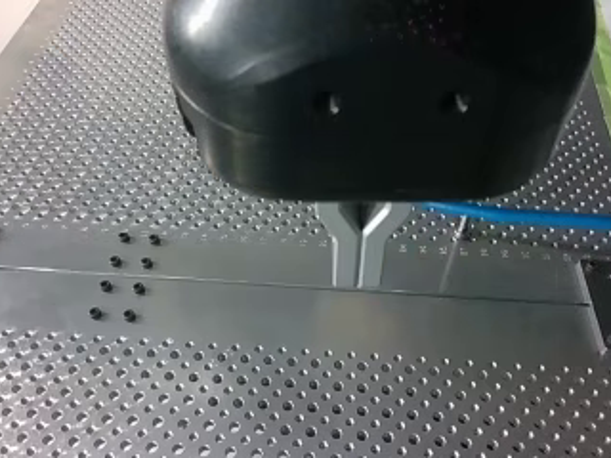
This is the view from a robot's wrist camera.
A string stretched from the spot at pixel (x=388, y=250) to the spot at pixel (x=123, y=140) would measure 34 cm.
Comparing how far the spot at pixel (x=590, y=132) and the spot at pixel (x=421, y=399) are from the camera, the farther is the spot at pixel (x=590, y=132).
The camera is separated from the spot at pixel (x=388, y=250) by 57 cm.
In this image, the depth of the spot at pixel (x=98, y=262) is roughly 56 cm.
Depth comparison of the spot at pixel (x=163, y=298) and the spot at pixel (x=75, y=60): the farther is the spot at pixel (x=75, y=60).
